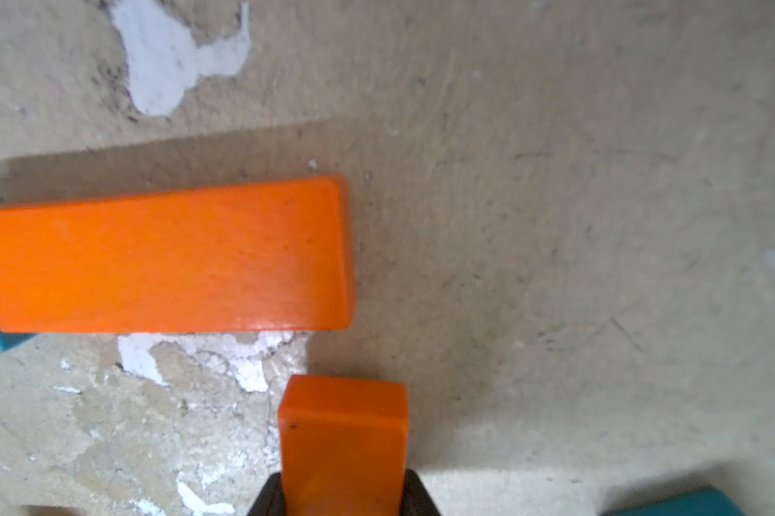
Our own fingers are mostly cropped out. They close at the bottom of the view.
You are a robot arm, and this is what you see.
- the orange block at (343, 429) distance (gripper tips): 31 millimeters
